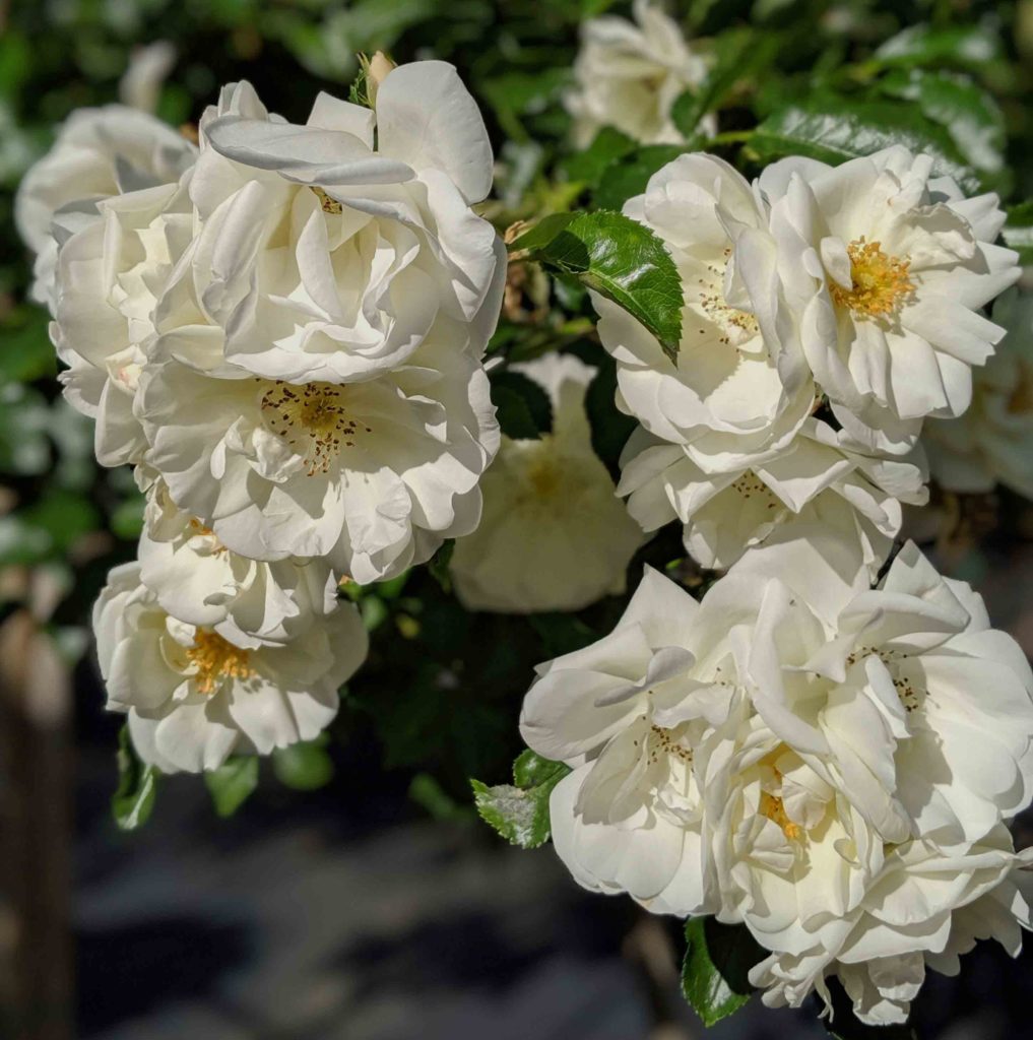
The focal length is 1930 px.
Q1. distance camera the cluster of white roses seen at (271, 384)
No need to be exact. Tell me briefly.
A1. 382 mm.

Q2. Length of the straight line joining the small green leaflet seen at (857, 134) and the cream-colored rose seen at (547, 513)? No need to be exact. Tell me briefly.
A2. About 125 mm.

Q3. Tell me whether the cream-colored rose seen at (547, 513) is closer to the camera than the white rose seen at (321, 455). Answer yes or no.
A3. No.

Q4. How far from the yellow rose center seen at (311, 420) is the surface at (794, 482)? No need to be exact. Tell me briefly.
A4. 97 mm

